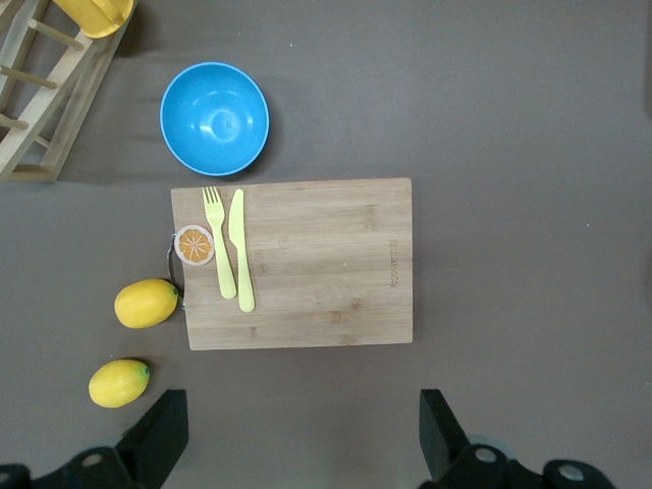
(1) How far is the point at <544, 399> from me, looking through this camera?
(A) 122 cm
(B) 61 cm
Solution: B
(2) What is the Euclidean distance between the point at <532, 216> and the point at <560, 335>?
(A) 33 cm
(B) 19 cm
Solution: B
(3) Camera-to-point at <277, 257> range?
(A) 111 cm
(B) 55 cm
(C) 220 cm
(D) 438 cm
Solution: B
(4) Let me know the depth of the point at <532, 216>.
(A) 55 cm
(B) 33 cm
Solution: A
